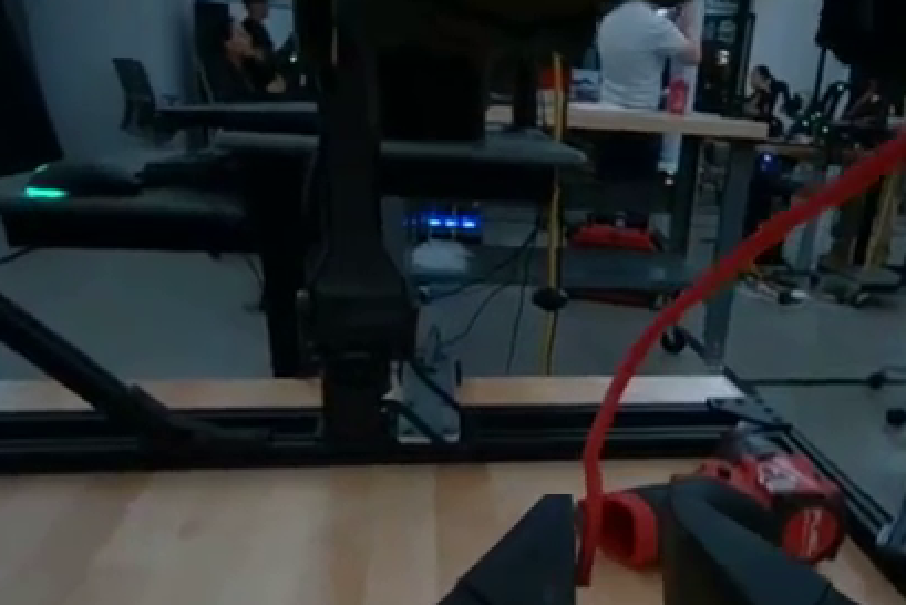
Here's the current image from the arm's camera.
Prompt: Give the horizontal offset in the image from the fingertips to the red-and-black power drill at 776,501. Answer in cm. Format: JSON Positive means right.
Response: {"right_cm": 13.6}

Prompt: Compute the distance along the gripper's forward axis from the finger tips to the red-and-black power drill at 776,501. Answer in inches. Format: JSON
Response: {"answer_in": 12.5}

